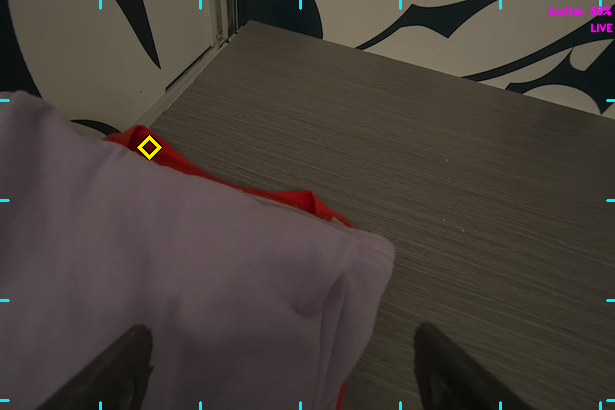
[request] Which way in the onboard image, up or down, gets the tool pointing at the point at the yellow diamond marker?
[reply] up
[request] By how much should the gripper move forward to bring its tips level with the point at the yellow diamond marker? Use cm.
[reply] ~16.0 centimeters
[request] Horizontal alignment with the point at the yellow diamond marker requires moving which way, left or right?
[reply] left
